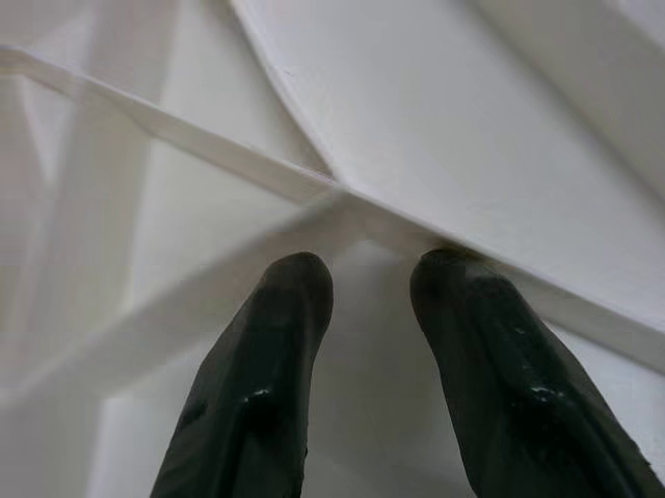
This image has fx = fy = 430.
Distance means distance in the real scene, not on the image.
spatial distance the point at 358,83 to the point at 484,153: 4.0 cm.
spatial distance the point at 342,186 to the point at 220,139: 4.1 cm.
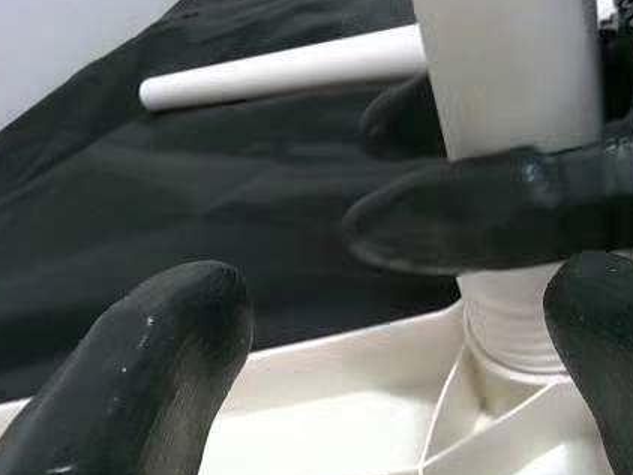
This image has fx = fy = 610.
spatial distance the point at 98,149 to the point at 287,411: 29.3 cm.
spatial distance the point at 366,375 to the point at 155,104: 30.8 cm.
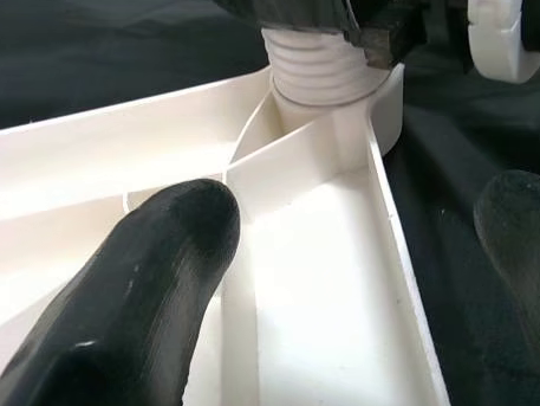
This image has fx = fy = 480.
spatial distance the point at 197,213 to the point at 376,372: 7.6 cm.
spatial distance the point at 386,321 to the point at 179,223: 8.4 cm.
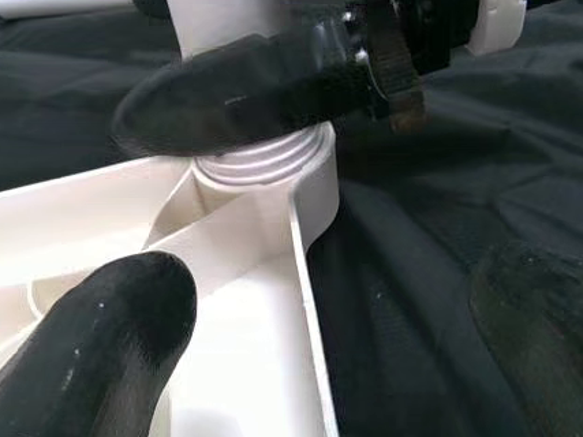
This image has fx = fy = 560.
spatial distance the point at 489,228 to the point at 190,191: 10.4 cm.
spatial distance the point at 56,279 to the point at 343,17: 11.3 cm.
